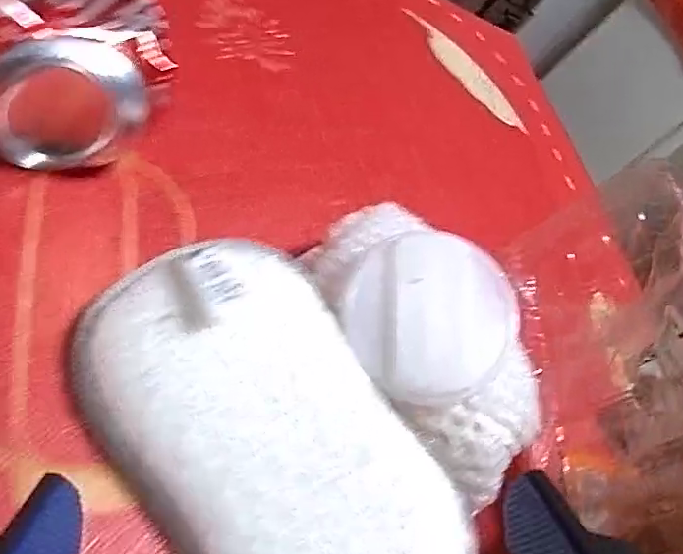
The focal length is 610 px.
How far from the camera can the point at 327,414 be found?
191 millimetres

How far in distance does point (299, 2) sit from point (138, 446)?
13.34 inches

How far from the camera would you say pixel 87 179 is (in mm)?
224

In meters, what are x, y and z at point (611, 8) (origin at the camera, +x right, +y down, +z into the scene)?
(0.913, -0.908, 1.742)

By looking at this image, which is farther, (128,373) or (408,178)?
(408,178)

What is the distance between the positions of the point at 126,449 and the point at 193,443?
2.1 cm

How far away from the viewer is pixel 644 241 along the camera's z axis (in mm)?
245

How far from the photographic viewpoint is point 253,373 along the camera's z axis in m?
0.18

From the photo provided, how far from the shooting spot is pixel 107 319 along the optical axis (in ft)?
0.58

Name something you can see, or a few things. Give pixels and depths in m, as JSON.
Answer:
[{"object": "white round lid", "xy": [426, 320], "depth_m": 0.219}, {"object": "white oval sponge", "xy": [278, 468], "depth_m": 0.175}, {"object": "crushed red soda can", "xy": [57, 60], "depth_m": 0.177}, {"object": "white knitted cloth", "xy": [484, 418], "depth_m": 0.214}]

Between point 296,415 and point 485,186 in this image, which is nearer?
point 296,415

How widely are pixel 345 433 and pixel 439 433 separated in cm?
4.1

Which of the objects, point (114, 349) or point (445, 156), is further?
point (445, 156)

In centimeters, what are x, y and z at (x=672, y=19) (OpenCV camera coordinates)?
(94.0, -73.8, 141.2)

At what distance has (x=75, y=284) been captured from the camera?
0.20m

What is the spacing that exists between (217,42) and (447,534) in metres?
0.28

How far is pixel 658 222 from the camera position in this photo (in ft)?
0.79

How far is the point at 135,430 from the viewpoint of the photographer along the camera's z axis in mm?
167
